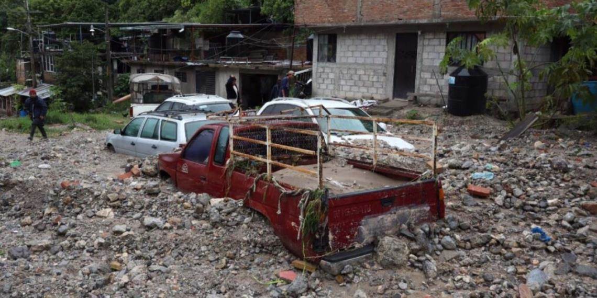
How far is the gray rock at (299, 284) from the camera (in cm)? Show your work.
Edge pixels: (306, 277), (290, 295)
Actual span ≈ 24.0 cm
Span in pixels = √((306 − 290)² + (295 − 277)²) = 24 px
Focal length ≈ 550 px
Depth = focal length × actual span / span in pixels = 550 × 24.0 / 24 = 550.0 cm
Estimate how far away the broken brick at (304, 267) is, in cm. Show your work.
Edge pixels: (291, 262), (316, 270)
Actual span ≈ 26.0 cm
Span in pixels = √((316 − 291)² + (270 − 262)²) = 26 px
Depth = focal length × actual span / span in pixels = 550 × 26.0 / 26 = 550.0 cm
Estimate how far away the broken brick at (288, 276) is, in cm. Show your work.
Edge pixels: (278, 272), (295, 278)
Actual span ≈ 18.8 cm
Span in pixels = √((295 − 278)² + (278 − 272)²) = 18 px
Depth = focal length × actual span / span in pixels = 550 × 18.8 / 18 = 574.4 cm
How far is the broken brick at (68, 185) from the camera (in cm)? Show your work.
Edge pixels: (60, 184), (79, 185)
Actual span ≈ 29.3 cm
Span in pixels = √((79 − 60)² + (185 − 184)²) = 19 px
Depth = focal length × actual span / span in pixels = 550 × 29.3 / 19 = 848.2 cm
